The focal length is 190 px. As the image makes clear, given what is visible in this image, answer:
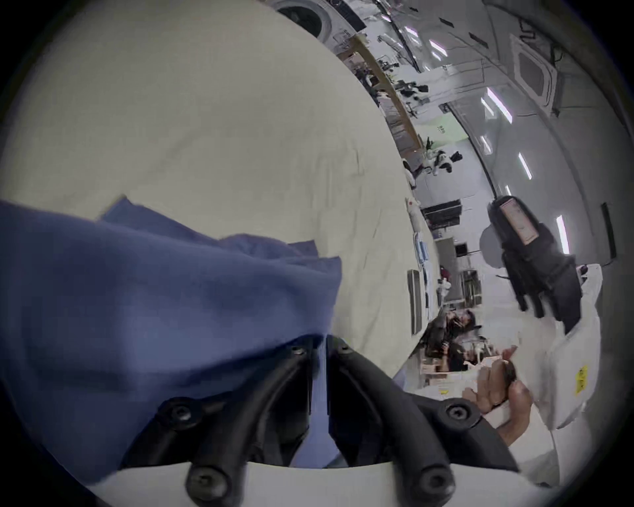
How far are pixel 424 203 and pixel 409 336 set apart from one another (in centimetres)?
474.2

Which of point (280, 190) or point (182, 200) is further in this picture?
point (280, 190)

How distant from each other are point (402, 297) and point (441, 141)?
17.054ft

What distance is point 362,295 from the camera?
236 millimetres

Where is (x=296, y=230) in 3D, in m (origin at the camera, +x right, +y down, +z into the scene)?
(-0.019, -0.021, 0.163)

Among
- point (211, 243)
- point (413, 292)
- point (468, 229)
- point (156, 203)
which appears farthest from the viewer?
point (468, 229)

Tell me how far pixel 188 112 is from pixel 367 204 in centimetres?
27.5

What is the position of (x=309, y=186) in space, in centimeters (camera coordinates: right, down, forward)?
(-0.8, -7.1, 18.9)

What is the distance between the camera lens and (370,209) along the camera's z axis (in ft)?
1.01

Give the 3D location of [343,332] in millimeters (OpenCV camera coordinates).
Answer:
(29, 87, 194)

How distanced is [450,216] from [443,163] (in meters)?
2.98

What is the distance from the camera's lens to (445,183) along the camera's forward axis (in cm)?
369.7

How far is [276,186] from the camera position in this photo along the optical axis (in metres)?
0.15

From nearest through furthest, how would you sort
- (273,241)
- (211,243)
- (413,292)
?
(211,243) < (273,241) < (413,292)

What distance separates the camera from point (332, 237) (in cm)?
20.4

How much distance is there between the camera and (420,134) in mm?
3874

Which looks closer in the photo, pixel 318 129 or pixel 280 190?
pixel 280 190

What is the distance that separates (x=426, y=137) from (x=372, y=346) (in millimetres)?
5500

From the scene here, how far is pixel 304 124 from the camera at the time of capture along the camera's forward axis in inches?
8.07

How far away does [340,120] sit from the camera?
305 mm

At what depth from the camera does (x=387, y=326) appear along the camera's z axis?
0.28 m

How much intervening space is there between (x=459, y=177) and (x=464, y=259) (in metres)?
5.33

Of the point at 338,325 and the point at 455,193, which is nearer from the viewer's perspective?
the point at 338,325
